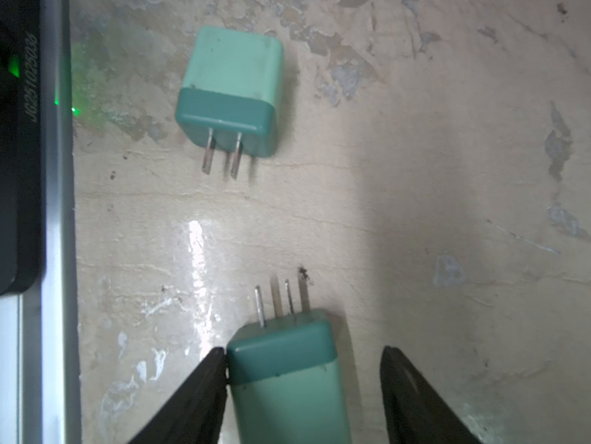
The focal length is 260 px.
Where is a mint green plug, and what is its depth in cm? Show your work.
Location: (284, 373)
Edge pixels: (232, 395), (340, 377)
Size in the image = sqrt((340 - 232)**2 + (395 - 377)**2) = 109 px
Physical size ~ 3.9 cm
Depth = focal length * physical size / size in the image = 260 * 3.9 / 109 = 9.3 cm
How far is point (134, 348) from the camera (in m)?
0.116
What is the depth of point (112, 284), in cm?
12.0
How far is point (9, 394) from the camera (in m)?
0.110
